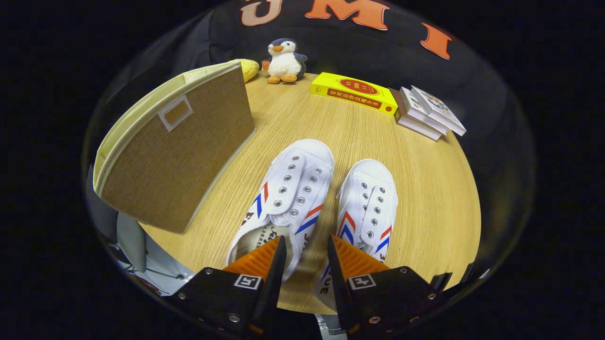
Give the depth of the round wooden table near (425, 189) relative to the camera. (Unit: centimeters) Answer in JSON. Answer: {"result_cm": 24.1}
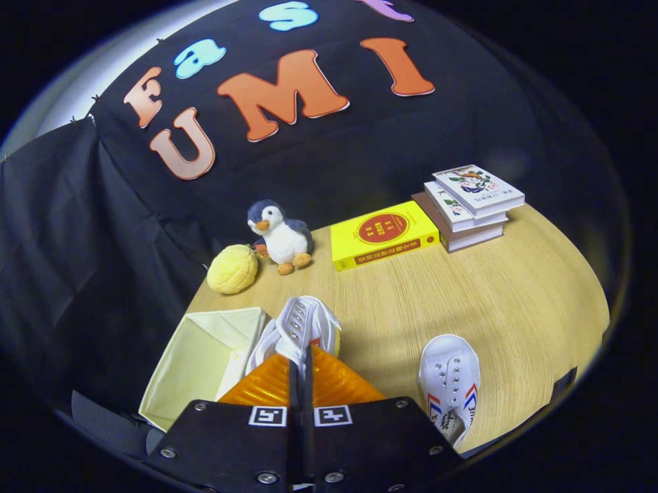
Give the depth of the surface at (399, 311) relative to the camera. (Unit: centimeters) Answer in JSON. Answer: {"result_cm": 37.8}
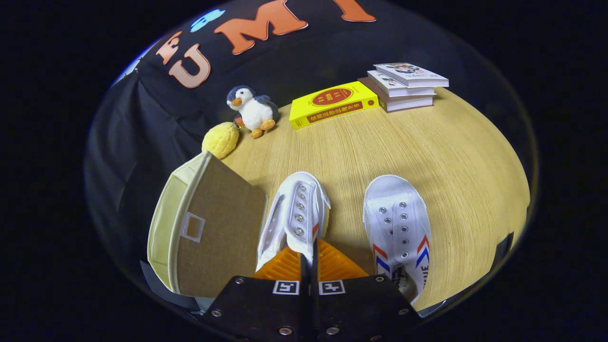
Give the depth of the wooden table near (427, 152) relative to the camera. (Unit: centimeters) Answer in JSON. Answer: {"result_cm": 23.1}
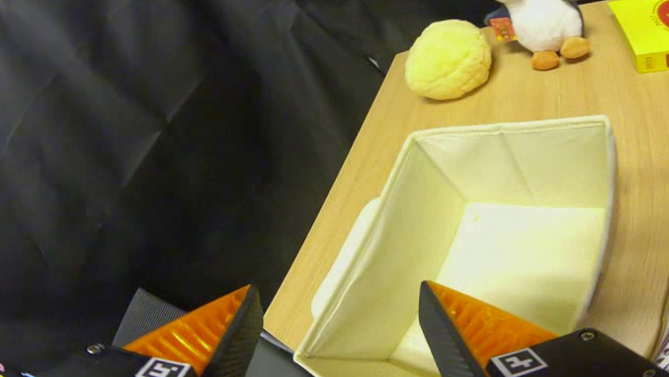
Give the depth of the open cream fabric storage box near (373, 342) relative to the camera. (Unit: centimeters) Answer in JSON. Answer: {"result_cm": 30.0}
